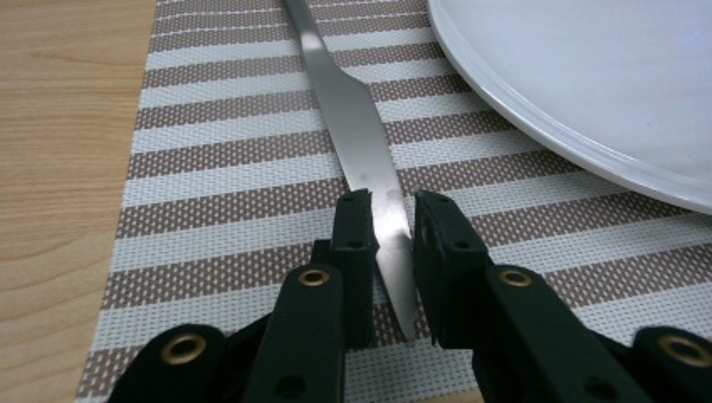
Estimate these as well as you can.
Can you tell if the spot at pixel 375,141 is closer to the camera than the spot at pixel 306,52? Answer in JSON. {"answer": true}
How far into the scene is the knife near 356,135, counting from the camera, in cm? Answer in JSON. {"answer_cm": 13.3}
